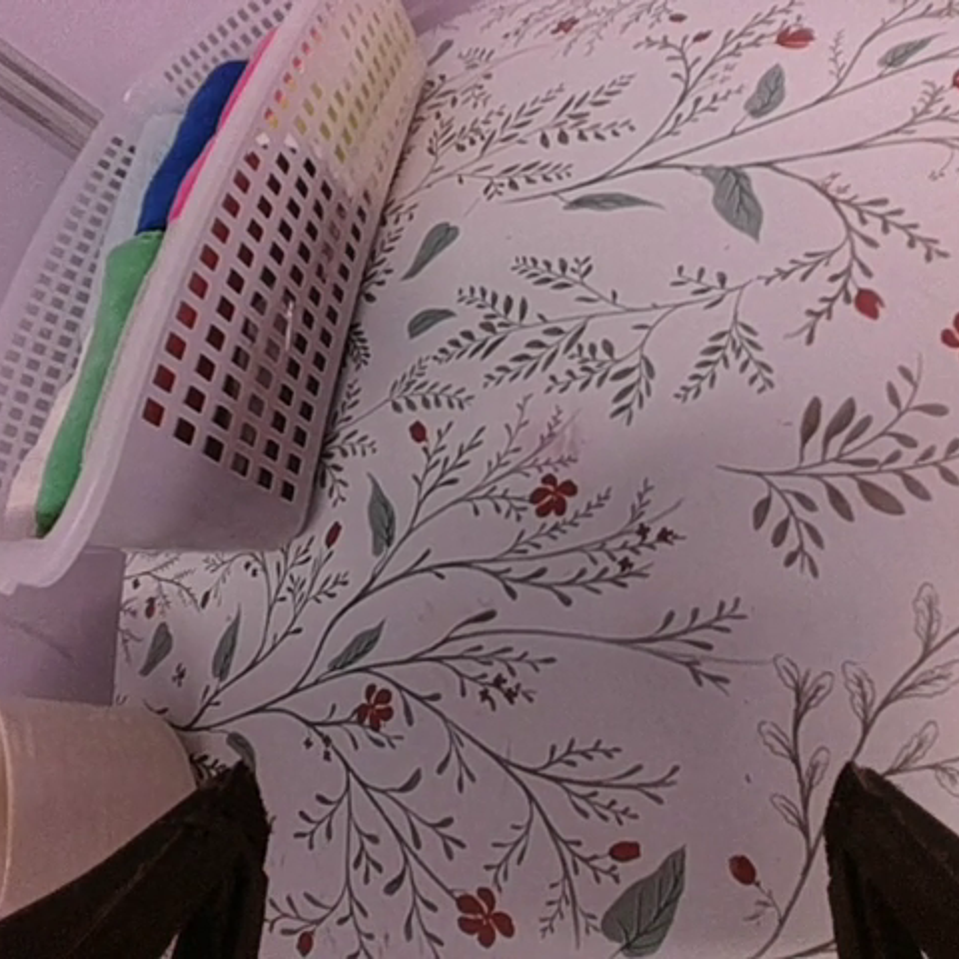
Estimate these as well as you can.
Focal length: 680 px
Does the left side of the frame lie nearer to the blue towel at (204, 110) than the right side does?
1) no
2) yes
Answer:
2)
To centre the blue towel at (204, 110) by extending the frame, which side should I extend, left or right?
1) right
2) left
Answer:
2)
